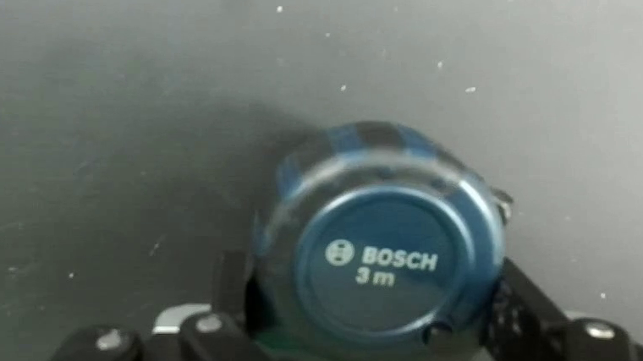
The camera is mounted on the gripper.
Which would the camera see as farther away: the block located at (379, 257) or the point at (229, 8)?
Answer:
The point at (229, 8).
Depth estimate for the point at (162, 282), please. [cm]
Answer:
20 centimeters.
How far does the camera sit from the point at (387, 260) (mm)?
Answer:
154 millimeters.
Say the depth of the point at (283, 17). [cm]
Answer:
18 centimeters.
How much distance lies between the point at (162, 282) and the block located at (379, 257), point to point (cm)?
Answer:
8 centimeters.
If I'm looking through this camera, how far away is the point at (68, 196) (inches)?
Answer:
7 inches.
